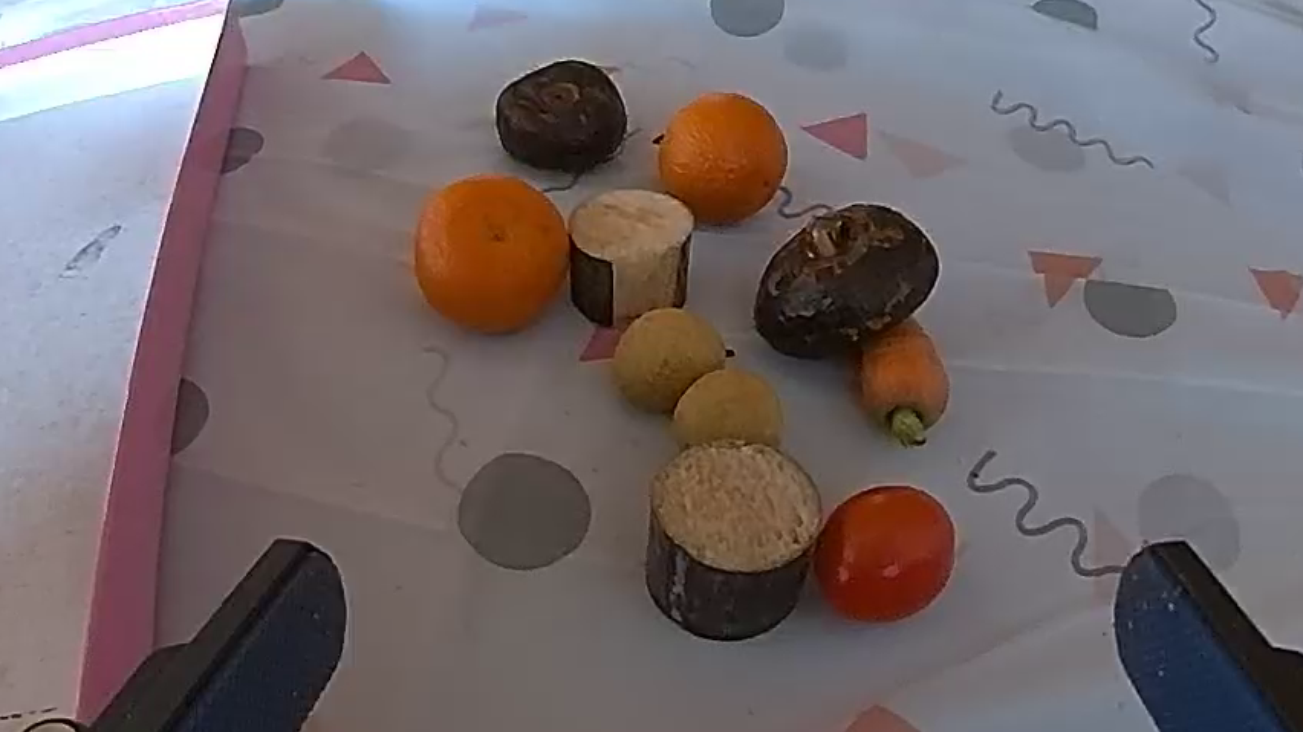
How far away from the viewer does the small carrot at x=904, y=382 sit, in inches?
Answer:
8.8 in
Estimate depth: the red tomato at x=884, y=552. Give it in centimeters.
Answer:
17.9 cm
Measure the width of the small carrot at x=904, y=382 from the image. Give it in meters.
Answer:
0.026 m
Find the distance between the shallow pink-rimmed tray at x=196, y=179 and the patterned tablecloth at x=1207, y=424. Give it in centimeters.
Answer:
30.1 cm
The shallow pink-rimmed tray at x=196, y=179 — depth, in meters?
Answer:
0.249 m
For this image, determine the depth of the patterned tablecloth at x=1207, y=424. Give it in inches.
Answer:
9.3 in
